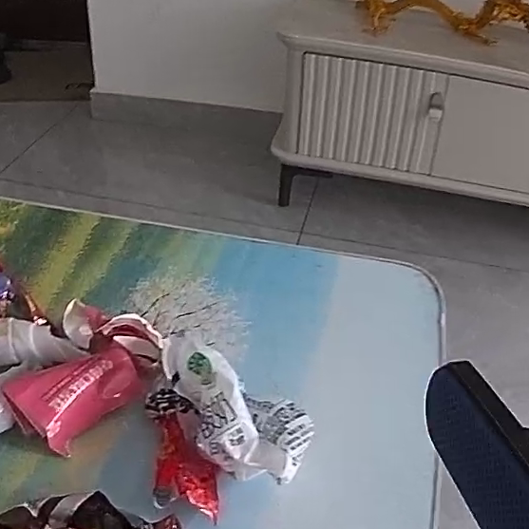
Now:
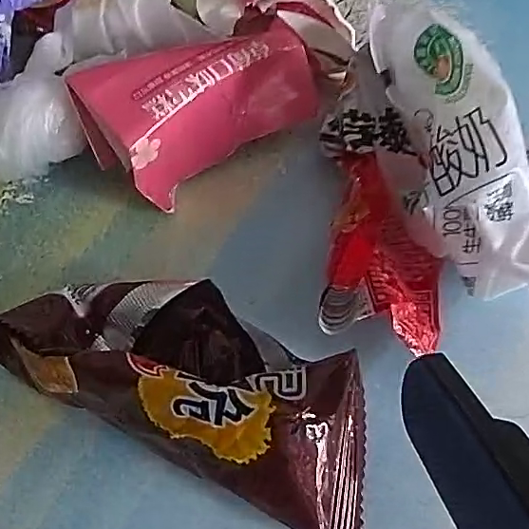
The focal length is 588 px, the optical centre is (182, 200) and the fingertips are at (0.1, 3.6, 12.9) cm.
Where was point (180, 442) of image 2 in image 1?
out of view
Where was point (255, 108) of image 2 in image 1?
[108, 395]
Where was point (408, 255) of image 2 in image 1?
[199, 464]
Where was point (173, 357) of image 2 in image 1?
[89, 527]
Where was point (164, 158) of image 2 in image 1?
[63, 429]
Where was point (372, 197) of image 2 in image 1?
[175, 438]
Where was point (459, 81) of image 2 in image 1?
[211, 379]
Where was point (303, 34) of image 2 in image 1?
[130, 348]
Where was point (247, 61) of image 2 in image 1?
[100, 372]
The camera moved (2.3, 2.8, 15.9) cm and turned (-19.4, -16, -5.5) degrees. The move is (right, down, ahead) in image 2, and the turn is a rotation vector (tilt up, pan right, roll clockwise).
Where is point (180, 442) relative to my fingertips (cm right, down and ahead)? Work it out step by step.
In image 1: out of view, so can't triangulate
Depth: about 12.4 cm
Right of the camera: about 0.0 cm
Down from the camera: about 5.4 cm
Offset = (right, down, depth) - fingertips = (0.0, 5.4, 12.4) - (0.1, 3.6, 12.9) = (-0.1, 1.8, -0.5) cm
Between the fingers? maybe
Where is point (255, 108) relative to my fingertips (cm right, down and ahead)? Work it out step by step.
In image 1: (108, 395)
Lens distortion: too large to triangulate
Depth: about 18.6 cm
Right of the camera = (x - centre x) * depth / focal length = (255 - 182) * 18.6 / 588 = 2.3 cm
Down from the camera = (y - centre y) * depth / focal length = (108 - 200) * 18.6 / 588 = -2.9 cm
Offset = (right, down, depth) - fingertips = (2.3, -2.9, 18.6) - (0.1, 3.6, 12.9) = (2.2, -6.5, 5.7) cm
Between the fingers? no
